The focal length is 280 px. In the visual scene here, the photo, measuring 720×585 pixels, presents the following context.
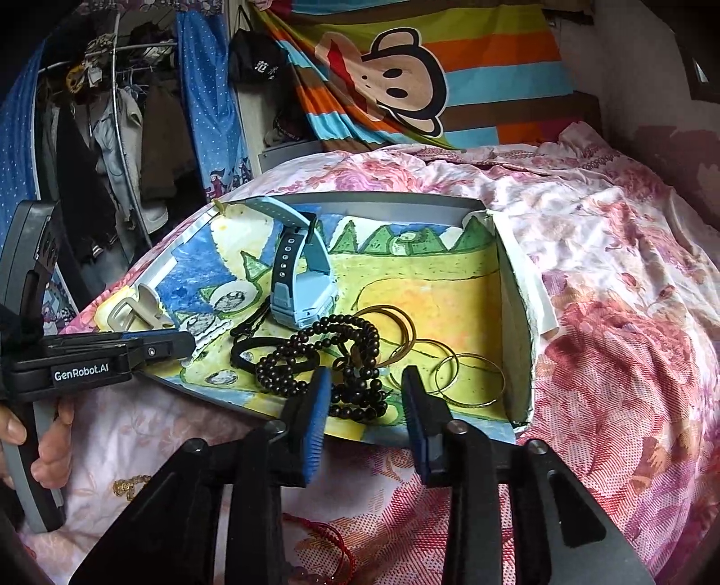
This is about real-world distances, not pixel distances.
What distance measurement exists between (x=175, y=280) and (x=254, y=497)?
0.286m

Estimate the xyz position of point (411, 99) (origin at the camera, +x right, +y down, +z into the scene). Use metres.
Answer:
(0.258, -1.051, 1.126)

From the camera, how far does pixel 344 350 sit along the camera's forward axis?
167 mm

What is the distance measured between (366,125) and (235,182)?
0.667m

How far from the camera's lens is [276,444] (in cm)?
7.3

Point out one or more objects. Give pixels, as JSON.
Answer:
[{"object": "red cord", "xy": [325, 535]}, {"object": "bed", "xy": [607, 279]}, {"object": "dark bead necklace", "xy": [325, 356]}, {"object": "gold bangles", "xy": [455, 373]}]

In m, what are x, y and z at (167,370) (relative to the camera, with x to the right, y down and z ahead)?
(-0.149, 0.051, 0.170)

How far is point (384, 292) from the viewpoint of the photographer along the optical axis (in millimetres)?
222

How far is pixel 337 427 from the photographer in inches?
4.47

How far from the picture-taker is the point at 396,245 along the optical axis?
269mm

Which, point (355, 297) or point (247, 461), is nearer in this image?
point (247, 461)

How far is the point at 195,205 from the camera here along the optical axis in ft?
3.211

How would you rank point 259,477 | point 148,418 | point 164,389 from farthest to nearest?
point 164,389, point 148,418, point 259,477

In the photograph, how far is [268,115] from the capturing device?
1209 mm

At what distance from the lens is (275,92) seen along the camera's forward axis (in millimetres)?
1147

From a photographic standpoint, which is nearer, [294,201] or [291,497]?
[291,497]

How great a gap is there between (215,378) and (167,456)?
0.070 metres

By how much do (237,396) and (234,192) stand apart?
0.534 meters
